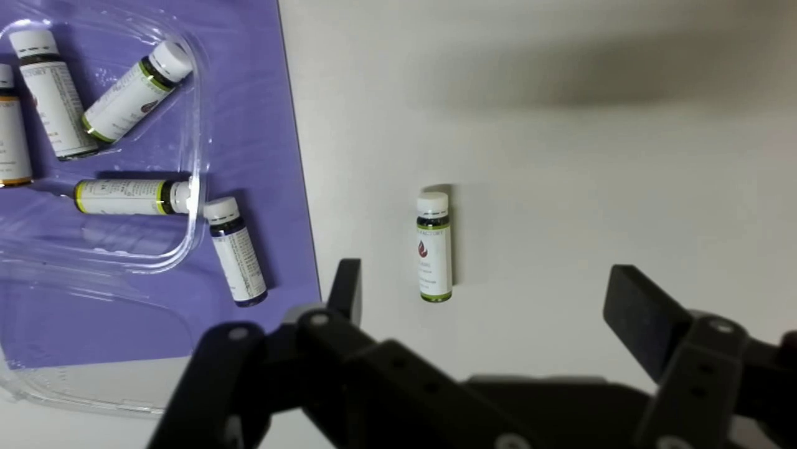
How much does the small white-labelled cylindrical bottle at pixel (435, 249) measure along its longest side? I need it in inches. 3.2 in
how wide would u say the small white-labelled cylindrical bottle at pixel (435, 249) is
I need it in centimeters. 2.5 cm
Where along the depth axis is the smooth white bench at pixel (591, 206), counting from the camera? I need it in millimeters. 334 mm
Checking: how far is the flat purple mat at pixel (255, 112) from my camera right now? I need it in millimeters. 310 mm
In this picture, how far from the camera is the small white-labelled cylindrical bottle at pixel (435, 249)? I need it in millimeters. 319 mm
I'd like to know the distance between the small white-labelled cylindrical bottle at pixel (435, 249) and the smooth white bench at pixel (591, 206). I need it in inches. 4.7 in
